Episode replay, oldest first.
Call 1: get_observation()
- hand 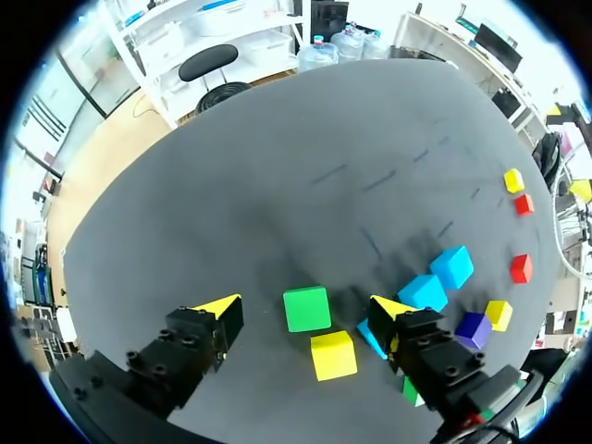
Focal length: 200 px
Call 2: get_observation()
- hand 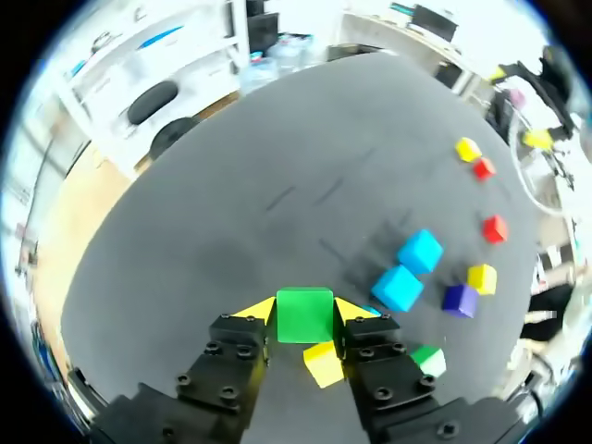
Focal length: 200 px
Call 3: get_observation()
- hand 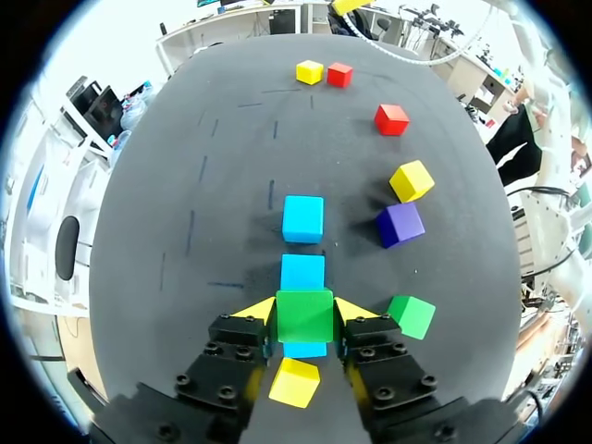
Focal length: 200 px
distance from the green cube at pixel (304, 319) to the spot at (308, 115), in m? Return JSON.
{"result_m": 0.230}

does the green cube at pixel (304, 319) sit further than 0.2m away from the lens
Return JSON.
{"result": false}

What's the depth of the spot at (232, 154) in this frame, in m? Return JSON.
{"result_m": 0.201}

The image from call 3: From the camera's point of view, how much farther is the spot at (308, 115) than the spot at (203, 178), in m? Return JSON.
{"result_m": 0.030}

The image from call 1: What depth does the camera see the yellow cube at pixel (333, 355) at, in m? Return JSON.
{"result_m": 0.116}

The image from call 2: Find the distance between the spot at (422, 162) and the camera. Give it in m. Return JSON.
{"result_m": 0.232}

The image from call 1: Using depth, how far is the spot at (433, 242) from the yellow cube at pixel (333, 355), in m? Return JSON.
{"result_m": 0.144}

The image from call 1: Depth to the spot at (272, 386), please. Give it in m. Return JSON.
{"result_m": 0.131}

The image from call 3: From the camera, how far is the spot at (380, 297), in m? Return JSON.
{"result_m": 0.154}

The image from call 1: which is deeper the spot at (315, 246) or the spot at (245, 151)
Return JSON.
{"result": "spot at (245, 151)"}

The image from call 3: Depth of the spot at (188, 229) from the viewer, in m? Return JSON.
{"result_m": 0.172}

